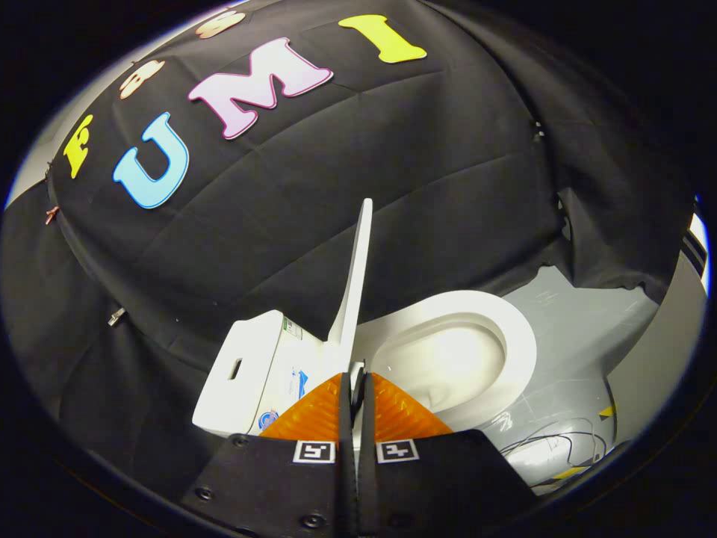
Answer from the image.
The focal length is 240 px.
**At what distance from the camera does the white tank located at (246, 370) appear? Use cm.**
~42.2 cm

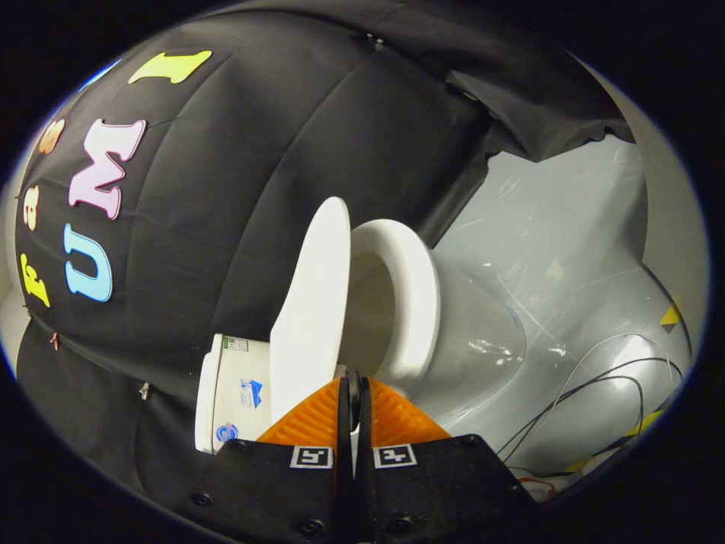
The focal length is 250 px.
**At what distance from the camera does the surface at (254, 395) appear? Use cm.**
~43.3 cm

